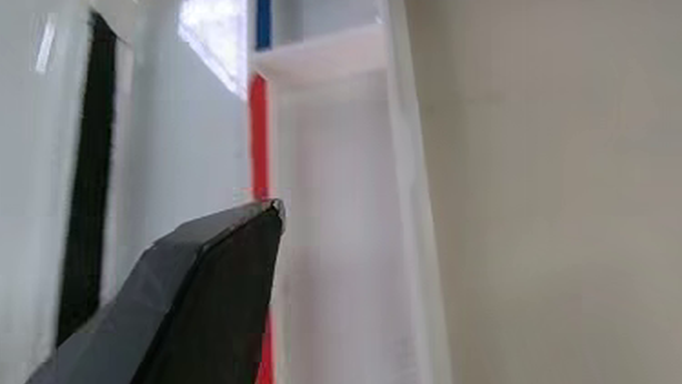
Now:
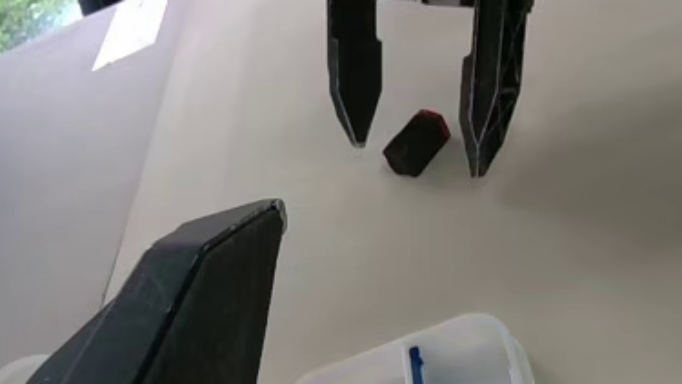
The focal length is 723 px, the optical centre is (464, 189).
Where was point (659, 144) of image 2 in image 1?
out of view
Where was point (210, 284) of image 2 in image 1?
on the gripper
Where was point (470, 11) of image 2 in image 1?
out of view
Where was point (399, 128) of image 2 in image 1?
out of view
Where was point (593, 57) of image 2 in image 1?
out of view
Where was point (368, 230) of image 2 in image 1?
out of view
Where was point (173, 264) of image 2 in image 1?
on the gripper
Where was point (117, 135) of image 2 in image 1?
out of view
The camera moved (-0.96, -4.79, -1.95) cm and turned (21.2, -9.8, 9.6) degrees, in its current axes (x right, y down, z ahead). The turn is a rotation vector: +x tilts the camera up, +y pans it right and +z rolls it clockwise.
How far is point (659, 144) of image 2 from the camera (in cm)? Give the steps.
In image 1: out of view, so can't triangulate
Depth ≈ 29.0 cm
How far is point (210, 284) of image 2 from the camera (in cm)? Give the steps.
In image 1: it moves with the camera, so can't triangulate
Depth ≈ 7.6 cm
